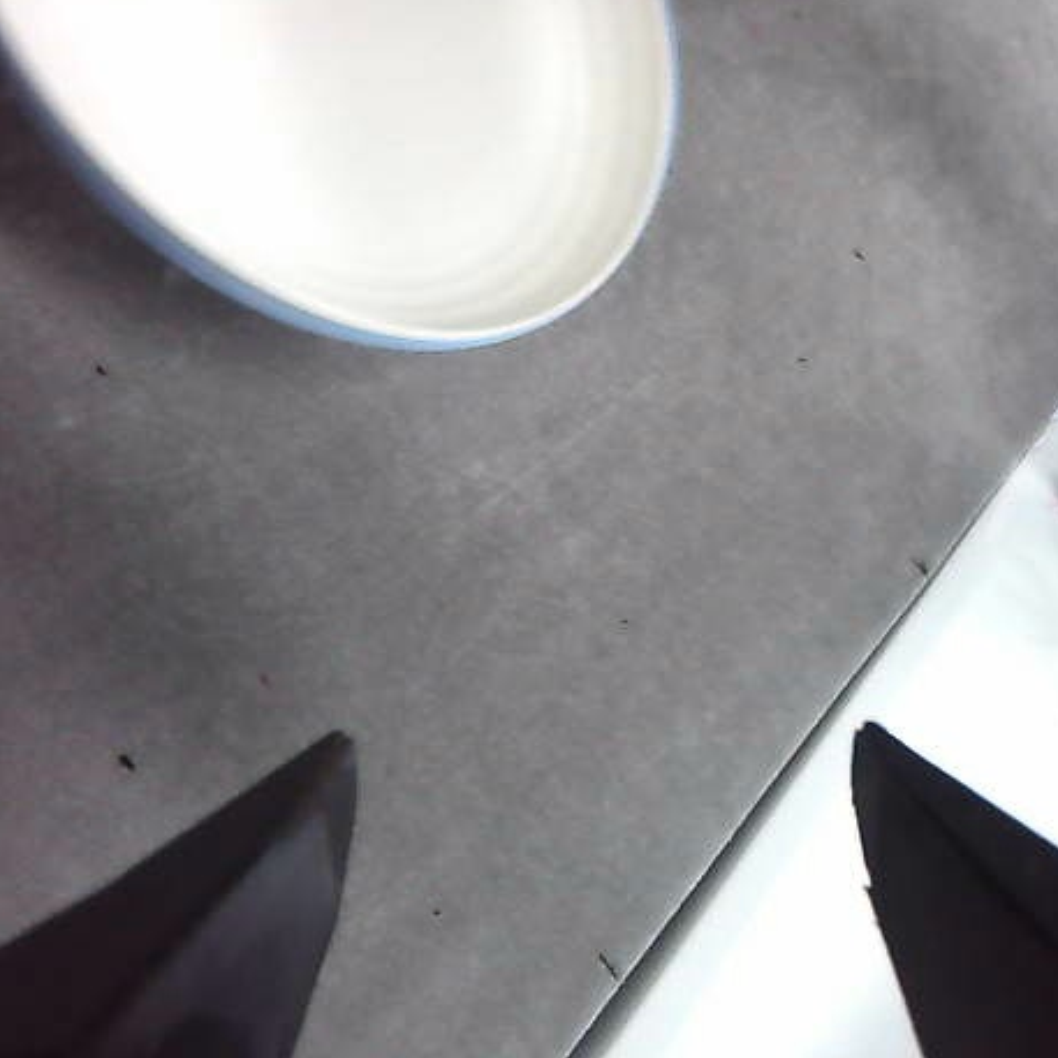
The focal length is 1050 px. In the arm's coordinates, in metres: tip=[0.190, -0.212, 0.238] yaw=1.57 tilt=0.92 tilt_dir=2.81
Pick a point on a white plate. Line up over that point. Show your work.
White plate: at (401, 147)
Where the gripper would land: (312, 943)
Gap right in the image: about -0.011 m, after correcting for the viewing angle (in raw pixels, the point is right of the landing spot)
Gap up in the image: about 0.247 m
Image right, in the arm's axes = (cos(yaw), sin(yaw)) = (cos(1.57), sin(1.57)) = (0.001, 1.000)
Image up, in the arm's axes = (-sin(yaw), cos(yaw)) = (-1.000, 0.001)
Move = gap right * image right + gap up * image up = -0.011 * (0.001, 1.000) + 0.247 * (-1.000, 0.001) = (-0.247, -0.011) m
New position = tip + move = (0.190, -0.212) + (-0.247, -0.011) = (-0.057, -0.223) m
Length of the move = sqrt((-0.247)^2 + (-0.011)^2) = 0.247 m
Lined up already (within 0.02 m)? 0.247 >= 0.02, so no
